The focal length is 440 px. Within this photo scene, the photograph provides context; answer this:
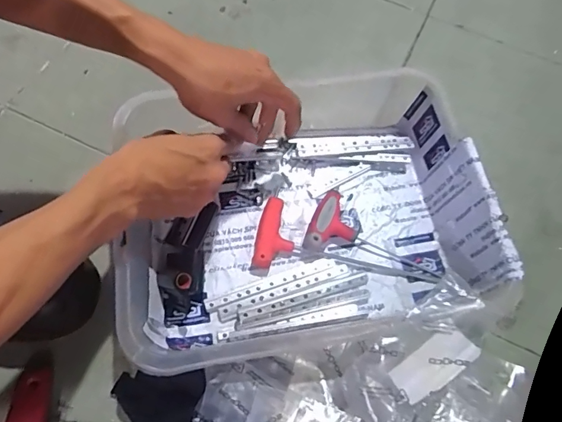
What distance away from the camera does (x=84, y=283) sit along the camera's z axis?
404mm

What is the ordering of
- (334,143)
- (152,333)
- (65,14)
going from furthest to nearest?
1. (334,143)
2. (152,333)
3. (65,14)

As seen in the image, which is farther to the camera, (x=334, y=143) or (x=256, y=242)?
(x=334, y=143)

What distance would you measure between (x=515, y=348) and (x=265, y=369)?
23.7cm

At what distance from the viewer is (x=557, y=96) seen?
550 mm

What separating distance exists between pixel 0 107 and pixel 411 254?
49.7 cm

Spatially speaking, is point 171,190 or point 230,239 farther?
point 230,239

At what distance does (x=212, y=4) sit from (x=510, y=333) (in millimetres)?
549

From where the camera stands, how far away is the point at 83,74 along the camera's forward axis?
547 mm

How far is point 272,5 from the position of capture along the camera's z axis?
2.048ft

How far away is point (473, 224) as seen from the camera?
0.419 meters

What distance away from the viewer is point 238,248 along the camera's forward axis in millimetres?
458

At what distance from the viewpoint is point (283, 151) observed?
1.639 ft

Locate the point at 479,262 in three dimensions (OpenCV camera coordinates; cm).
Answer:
(18.4, 4.8, 41.3)

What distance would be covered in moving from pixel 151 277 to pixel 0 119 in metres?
0.285

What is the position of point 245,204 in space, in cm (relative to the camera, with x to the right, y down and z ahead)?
(-3.8, -0.7, 47.9)

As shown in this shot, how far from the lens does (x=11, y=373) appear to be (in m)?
0.399

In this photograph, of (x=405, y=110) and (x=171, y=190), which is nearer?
(x=171, y=190)

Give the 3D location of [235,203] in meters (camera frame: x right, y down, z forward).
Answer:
(-0.050, -0.008, 0.479)

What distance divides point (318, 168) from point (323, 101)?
0.082 m

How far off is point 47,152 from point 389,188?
38.6cm

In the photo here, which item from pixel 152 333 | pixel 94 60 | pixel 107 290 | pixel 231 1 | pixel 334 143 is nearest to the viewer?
pixel 152 333

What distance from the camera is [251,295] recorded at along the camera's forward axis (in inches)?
16.93
